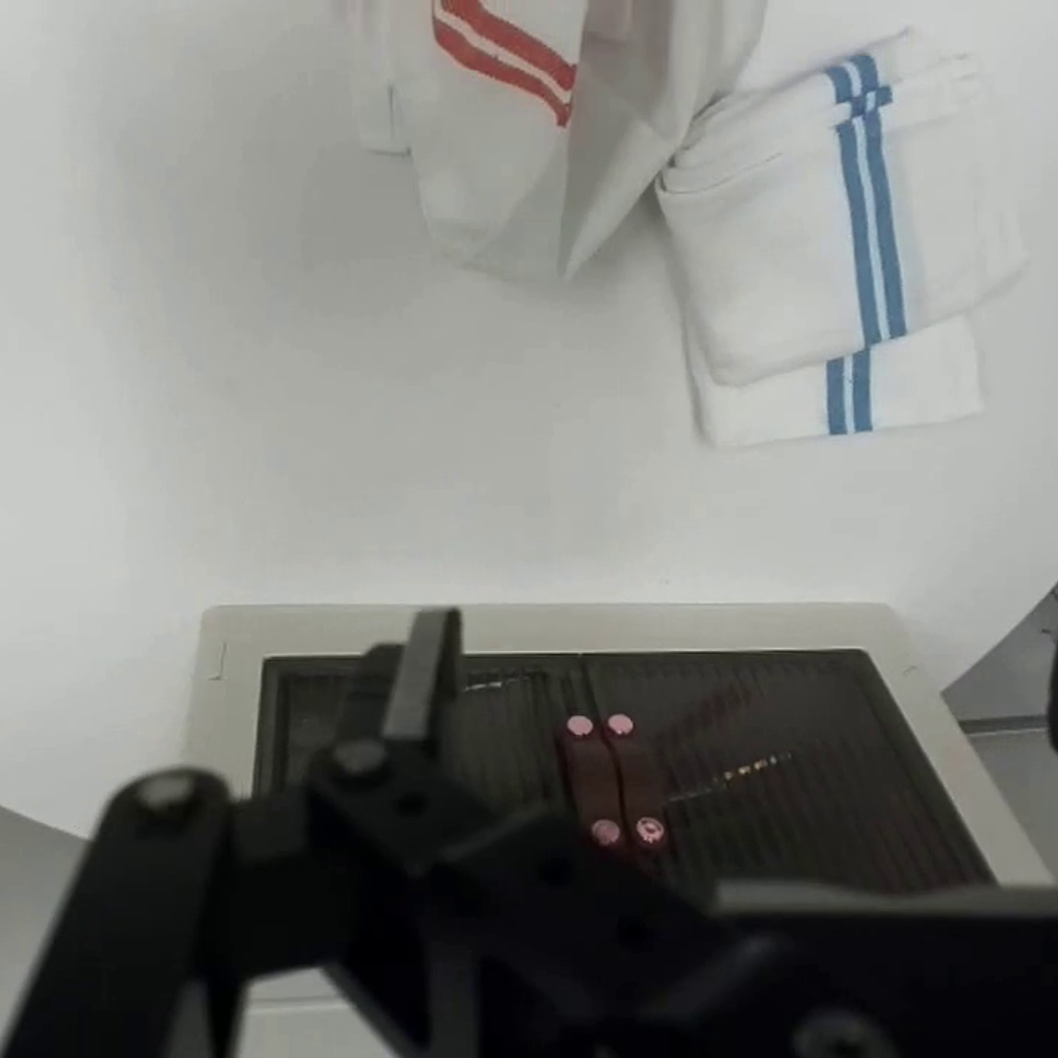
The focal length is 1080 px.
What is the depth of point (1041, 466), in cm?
70.6
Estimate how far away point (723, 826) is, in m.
0.595
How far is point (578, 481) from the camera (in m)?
0.662
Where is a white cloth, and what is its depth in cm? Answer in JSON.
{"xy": [832, 193], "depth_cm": 52.7}
